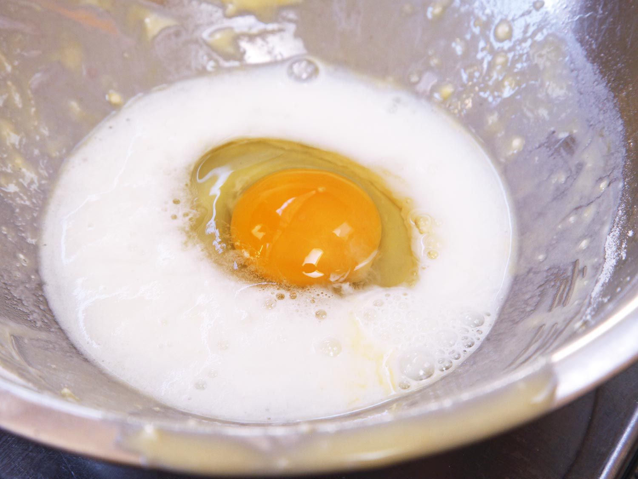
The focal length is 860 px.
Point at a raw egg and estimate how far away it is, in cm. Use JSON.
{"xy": [307, 228], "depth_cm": 23.6}
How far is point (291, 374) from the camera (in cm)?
21.6
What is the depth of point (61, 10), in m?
0.251
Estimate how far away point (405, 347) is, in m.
0.220
